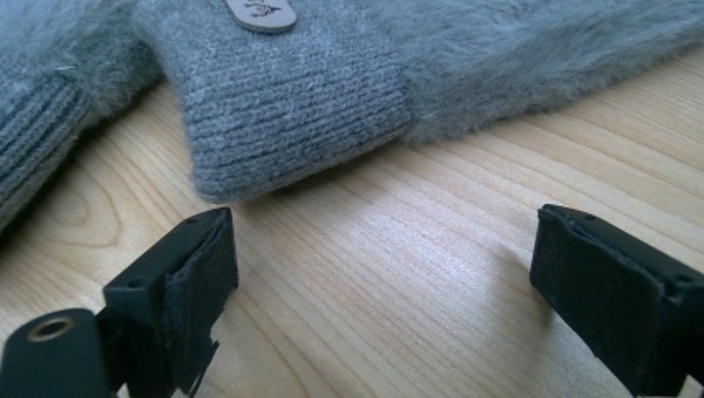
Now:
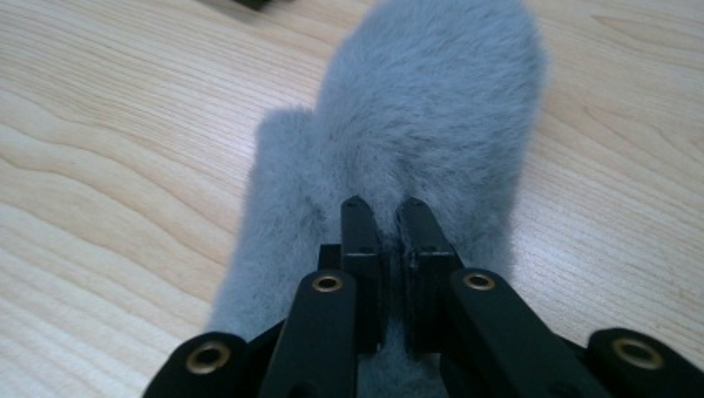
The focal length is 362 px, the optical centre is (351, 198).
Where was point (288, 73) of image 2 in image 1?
out of view
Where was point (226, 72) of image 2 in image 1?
out of view
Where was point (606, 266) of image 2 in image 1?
out of view
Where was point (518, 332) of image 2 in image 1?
on the gripper
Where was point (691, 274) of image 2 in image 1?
out of view
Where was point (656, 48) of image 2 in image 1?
out of view
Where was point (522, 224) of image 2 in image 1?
out of view
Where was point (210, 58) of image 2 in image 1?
out of view
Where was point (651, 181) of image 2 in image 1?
out of view
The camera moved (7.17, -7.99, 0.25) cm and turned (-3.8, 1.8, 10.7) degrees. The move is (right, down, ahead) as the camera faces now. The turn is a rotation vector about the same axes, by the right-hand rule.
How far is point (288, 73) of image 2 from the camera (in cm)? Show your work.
Match in image 1: out of view, so can't triangulate
Estimated depth: about 16.7 cm
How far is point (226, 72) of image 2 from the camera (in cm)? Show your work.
Match in image 1: out of view, so can't triangulate
Estimated depth: about 17.0 cm
